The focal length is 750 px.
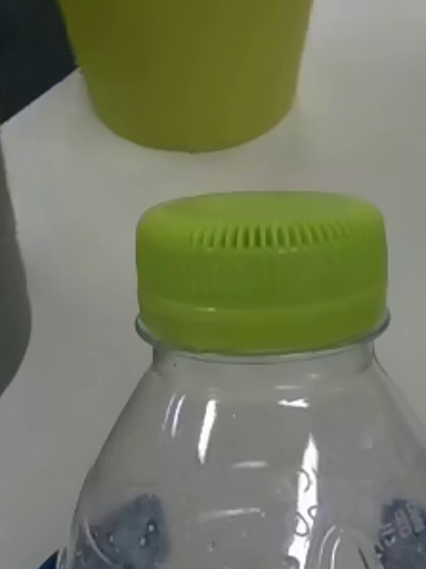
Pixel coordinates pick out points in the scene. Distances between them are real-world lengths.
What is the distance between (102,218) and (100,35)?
11.3cm

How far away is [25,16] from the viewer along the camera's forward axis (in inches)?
89.99

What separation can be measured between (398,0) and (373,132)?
0.638 ft

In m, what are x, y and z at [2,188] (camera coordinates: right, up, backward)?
(-0.094, 0.043, -0.348)

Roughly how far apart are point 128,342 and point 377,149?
9.26 inches

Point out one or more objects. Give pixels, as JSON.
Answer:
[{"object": "bottle", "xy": [270, 543]}]

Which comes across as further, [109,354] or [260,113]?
[260,113]

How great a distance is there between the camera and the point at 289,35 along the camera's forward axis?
49.2cm

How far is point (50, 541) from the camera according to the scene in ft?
1.154

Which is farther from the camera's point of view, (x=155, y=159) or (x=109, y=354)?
(x=155, y=159)

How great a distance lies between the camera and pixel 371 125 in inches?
21.69

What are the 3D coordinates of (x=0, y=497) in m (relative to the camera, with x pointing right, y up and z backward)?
(-0.101, -0.102, -0.367)

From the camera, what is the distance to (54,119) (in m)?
0.556

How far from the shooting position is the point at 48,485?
37.0cm

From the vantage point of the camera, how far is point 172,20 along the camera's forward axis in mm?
446

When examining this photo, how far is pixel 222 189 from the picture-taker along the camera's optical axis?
508 mm

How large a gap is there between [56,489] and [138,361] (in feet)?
0.270
